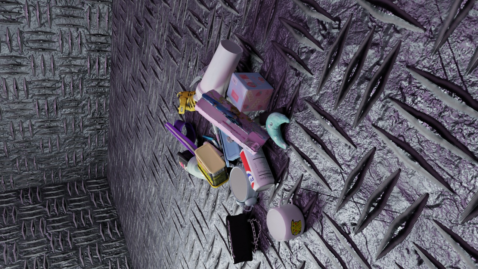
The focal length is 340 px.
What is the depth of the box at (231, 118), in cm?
99.6
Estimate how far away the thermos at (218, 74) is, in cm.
105.9
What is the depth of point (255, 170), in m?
0.992
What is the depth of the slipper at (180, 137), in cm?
146.8
